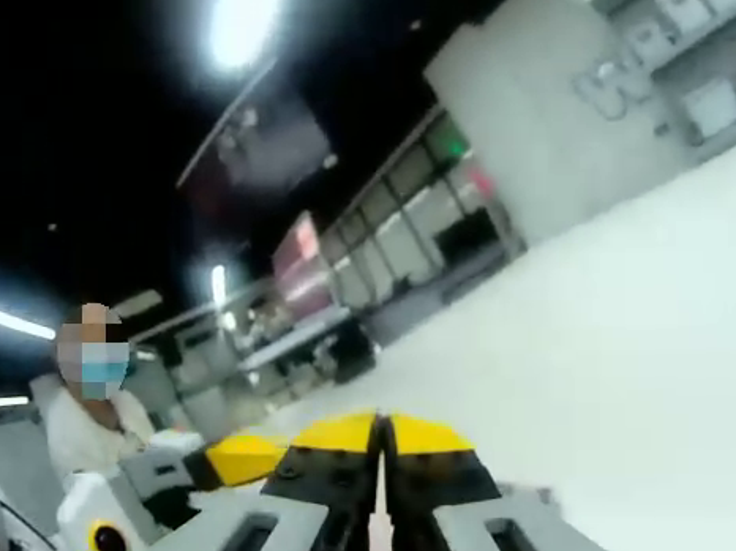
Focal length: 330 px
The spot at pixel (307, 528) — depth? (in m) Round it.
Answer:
0.05
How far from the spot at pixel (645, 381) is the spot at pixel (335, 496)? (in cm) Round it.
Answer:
22
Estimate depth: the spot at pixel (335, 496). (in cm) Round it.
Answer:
7
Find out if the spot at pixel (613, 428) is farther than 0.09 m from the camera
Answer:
yep
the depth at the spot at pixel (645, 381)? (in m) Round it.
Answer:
0.17
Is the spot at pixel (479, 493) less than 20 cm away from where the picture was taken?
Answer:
yep
